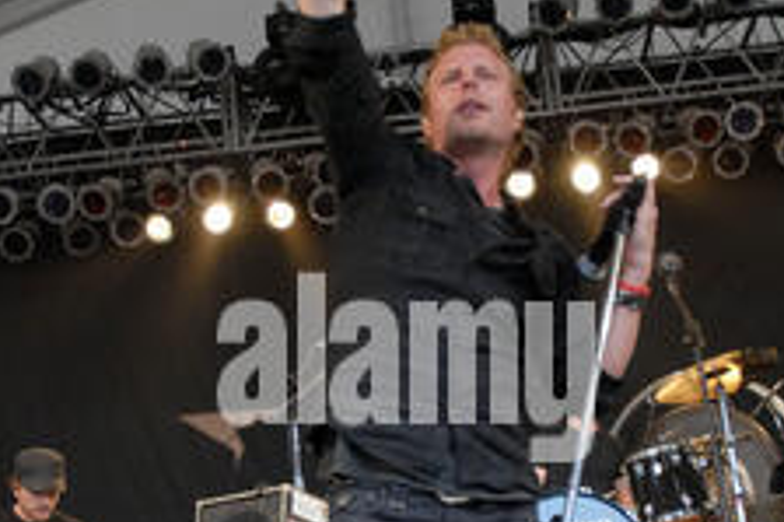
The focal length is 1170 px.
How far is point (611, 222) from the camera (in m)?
1.917
